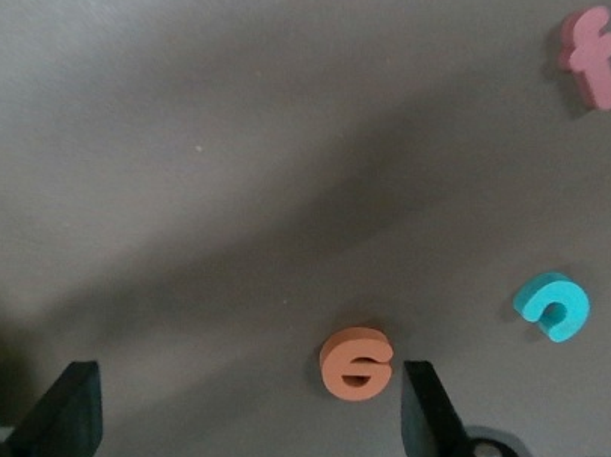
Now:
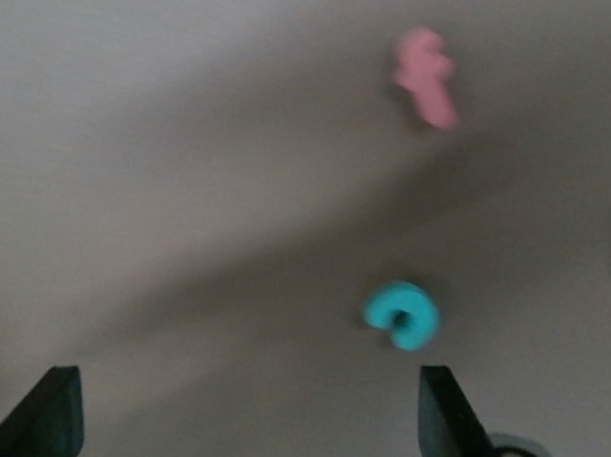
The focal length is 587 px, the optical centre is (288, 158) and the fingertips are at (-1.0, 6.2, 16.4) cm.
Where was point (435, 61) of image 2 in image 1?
[607, 39]
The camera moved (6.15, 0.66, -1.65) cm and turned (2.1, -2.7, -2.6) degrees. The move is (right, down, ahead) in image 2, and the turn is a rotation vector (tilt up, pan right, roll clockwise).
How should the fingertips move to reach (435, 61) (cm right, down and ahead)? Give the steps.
Match in image 1: (607, 39)
Lens distortion: small
Without the rotation = (607, 39) rotated by (-2.1, 2.7, 2.6) degrees = (646, 74)
Parallax in x = 646 − 435 = 211 px
Pixels from centre = 646 − 288 = 358 px
Depth = (focal length × move right − pixels from centre × move ahead) ÷ parallax = (587 × 6.15 − 358 × (-1.65)) ÷ 211 = (3610.05 − (-590.7)) ÷ 211 = 4200.75 ÷ 211 = 19.9 cm
Right of the camera = (x − centre x) × depth ÷ focal length = (435 − 288) × 19.9 ÷ 587 = 5.0 cm
Down from the camera = (y − centre y) × depth ÷ focal length = (61 − 158) × 19.9 ÷ 587 = -3.3 cm
Offset = (right, down, depth) − fingertips = (5.0, -3.3, 19.9) − (-1.0, 6.2, 16.4) = (6.0, -9.5, 3.5) cm
Between the fingers? no
